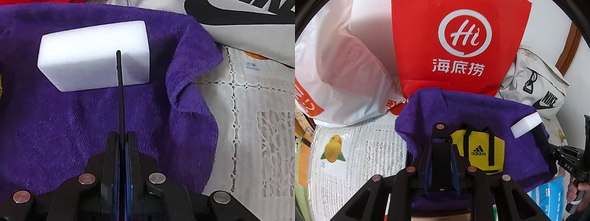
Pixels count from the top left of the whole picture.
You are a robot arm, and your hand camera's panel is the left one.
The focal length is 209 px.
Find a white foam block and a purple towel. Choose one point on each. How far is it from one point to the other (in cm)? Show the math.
White foam block: pixel (93, 54), depth ≈ 13.8 cm
Purple towel: pixel (63, 131), depth ≈ 16.9 cm
Difference across the image ≈ 6.8 cm
Depth difference = 16.9 - 13.8 = 3.1 cm
Total distance = √(difference across the image² + depth difference²) = √(6.8² + 3.1²) = 7.5 cm
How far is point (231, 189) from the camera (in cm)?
12.8
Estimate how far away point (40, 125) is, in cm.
17.5
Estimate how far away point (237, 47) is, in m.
0.183
